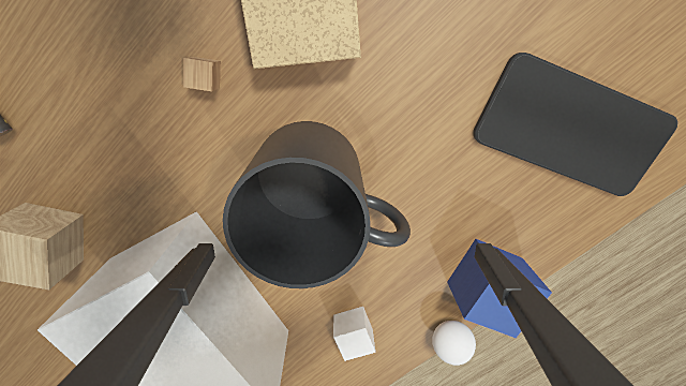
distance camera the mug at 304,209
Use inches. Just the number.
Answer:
12.7
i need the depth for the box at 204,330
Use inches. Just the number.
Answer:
10.3
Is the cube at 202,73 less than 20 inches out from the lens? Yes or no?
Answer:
Yes.
